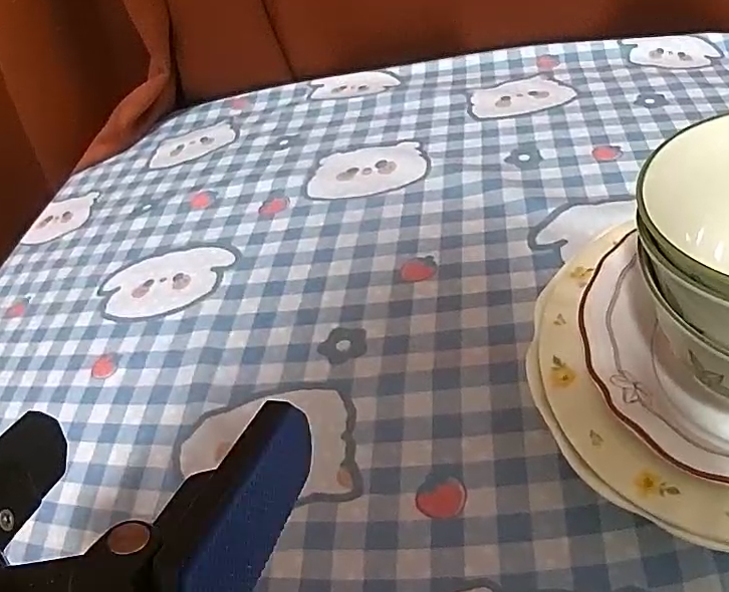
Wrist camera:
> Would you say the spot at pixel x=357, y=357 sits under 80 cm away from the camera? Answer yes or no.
Yes
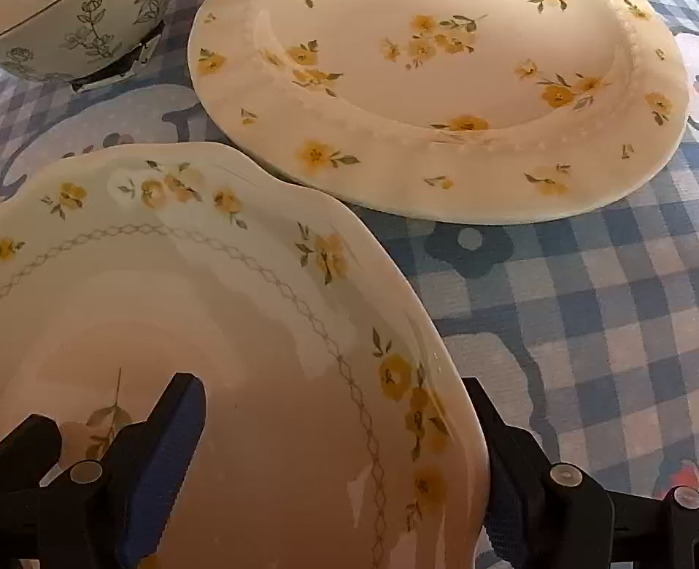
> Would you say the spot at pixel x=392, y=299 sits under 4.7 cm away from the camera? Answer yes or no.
No
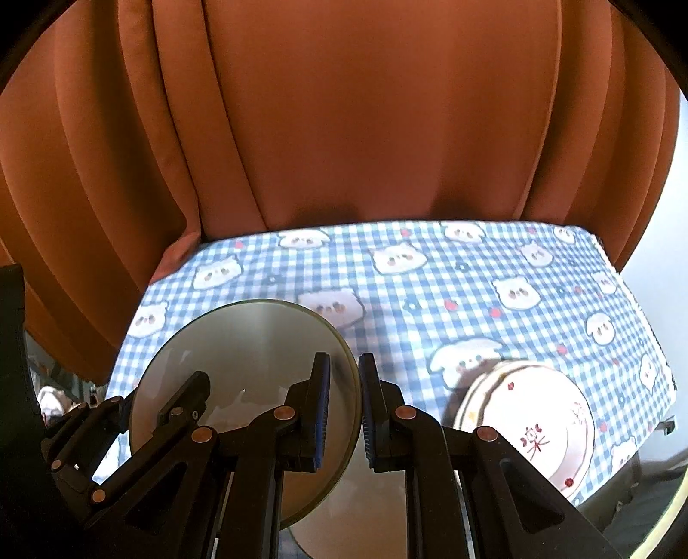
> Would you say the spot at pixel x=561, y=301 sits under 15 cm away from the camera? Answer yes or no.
No
